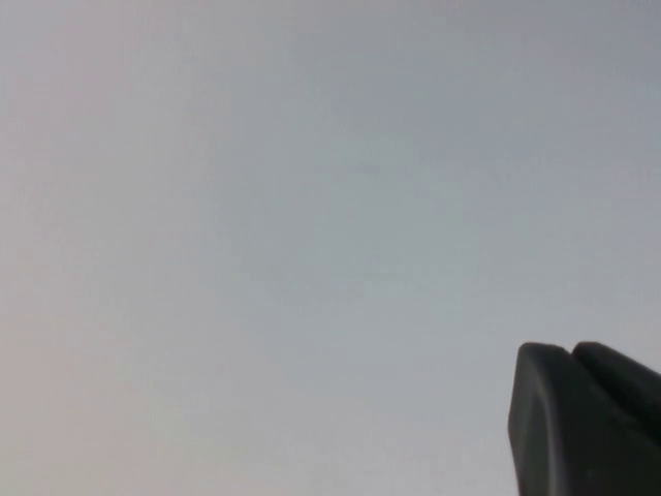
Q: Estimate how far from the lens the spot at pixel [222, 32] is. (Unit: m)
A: About 0.529 m.
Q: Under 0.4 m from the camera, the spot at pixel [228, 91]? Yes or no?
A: No.
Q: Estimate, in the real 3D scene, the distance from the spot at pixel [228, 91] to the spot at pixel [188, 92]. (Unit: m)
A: About 0.035 m.
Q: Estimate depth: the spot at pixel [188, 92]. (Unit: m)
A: About 0.540 m.
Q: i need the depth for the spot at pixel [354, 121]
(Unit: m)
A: About 0.543 m.
